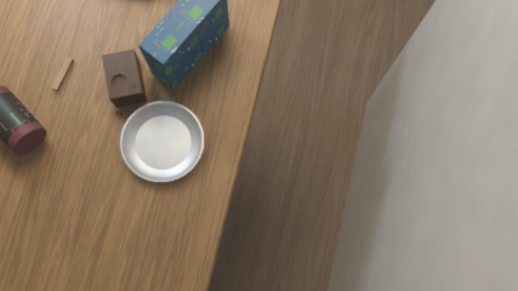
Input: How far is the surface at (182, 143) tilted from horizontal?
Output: 0°
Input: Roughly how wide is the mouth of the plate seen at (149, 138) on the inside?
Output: 13.5 centimetres
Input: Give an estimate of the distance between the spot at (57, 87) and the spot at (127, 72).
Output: 13.4 centimetres
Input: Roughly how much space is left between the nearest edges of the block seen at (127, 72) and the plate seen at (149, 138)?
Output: 1.0 centimetres
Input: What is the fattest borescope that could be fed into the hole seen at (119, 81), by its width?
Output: 2.7 centimetres
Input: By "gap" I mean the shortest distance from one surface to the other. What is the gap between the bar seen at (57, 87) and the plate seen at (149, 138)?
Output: 13.7 centimetres
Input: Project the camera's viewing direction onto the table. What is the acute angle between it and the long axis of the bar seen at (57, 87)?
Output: 19°
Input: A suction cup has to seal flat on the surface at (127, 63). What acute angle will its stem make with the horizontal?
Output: 90°
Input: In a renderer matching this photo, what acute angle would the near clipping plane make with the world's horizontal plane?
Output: 14°
